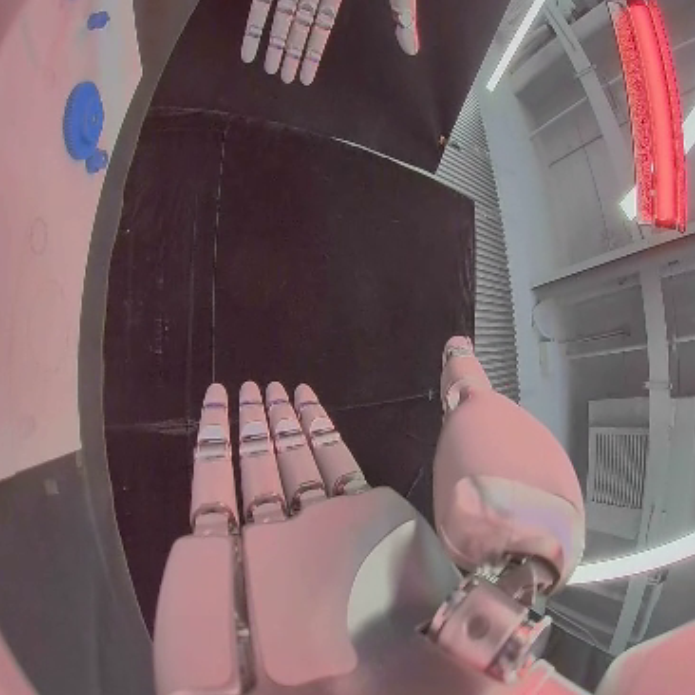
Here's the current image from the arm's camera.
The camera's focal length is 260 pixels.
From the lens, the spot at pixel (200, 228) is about 625mm away.
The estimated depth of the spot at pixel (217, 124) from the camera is 629mm.
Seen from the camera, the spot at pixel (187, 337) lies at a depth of 615mm.
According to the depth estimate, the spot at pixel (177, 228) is 598mm from the camera.
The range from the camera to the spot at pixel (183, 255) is 608mm.
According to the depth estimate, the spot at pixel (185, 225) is 607mm from the camera.
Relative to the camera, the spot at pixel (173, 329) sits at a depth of 600mm.
